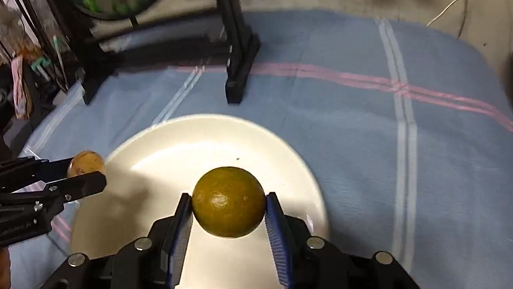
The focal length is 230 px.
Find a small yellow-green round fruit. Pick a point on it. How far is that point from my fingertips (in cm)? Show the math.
Where the fingertips would meet: pixel (232, 204), depth: about 12.9 cm
Small yellow-green round fruit: pixel (228, 201), depth: about 10.4 cm
Ahead = object depth - fingertip depth = 10.4 - 12.9 = -2.5 cm
Right of the fingertips: about -0.2 cm
Down from the fingertips: about -0.9 cm
Total distance = sqrt(ahead^2 + right^2 + down^2) = sqrt((-2.5)^2 + (-0.2)^2 + (-0.9)^2) = 2.7 cm
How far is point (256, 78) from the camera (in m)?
0.321
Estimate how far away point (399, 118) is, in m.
0.206
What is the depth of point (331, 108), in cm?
24.5
